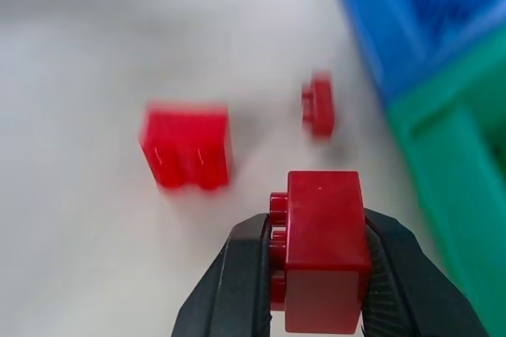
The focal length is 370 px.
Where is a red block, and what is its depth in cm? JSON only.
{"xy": [322, 249], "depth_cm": 7.8}
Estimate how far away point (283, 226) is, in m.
0.09
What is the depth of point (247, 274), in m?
0.07
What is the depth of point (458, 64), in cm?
13.6
